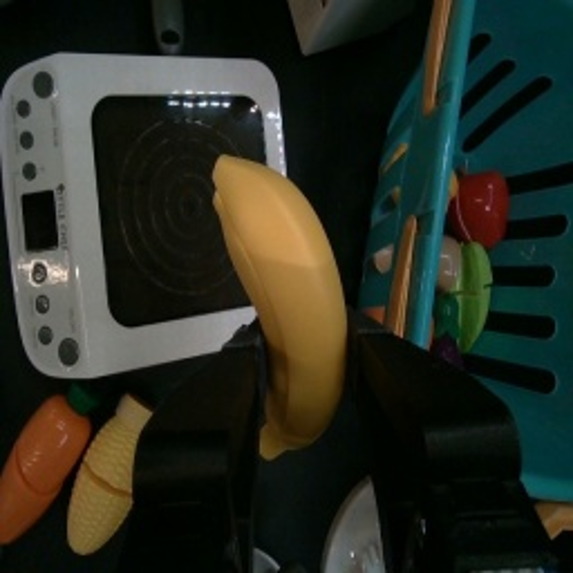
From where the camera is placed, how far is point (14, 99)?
20.8 cm

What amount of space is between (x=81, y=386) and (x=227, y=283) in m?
0.105

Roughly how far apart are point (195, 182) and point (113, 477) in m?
0.149

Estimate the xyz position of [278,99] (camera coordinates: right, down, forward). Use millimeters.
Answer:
(-7, -103, 259)

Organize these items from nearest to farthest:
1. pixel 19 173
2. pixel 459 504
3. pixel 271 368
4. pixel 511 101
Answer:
pixel 459 504, pixel 271 368, pixel 19 173, pixel 511 101

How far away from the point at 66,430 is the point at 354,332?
18.9cm

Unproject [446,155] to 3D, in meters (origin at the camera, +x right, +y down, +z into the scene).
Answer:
(0.082, -0.050, 0.181)

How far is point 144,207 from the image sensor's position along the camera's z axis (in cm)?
22.8

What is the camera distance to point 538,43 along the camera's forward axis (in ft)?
0.847

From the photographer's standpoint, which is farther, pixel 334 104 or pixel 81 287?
pixel 334 104

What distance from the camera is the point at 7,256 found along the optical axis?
0.218 meters

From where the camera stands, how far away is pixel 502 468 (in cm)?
7.1

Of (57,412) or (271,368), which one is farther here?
(57,412)

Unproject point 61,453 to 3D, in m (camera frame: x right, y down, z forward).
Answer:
(-0.136, 0.076, 0.209)

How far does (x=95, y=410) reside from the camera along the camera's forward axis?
0.233 m

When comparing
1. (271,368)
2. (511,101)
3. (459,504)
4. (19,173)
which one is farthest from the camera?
(511,101)

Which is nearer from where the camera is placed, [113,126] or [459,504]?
[459,504]

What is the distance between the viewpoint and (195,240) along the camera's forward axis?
0.239 meters

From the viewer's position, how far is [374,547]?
0.952 ft

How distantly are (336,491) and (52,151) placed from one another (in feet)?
0.926

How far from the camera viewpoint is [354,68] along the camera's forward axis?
313 mm

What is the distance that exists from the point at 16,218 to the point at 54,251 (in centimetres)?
2.6

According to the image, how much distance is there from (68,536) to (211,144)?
0.205 meters
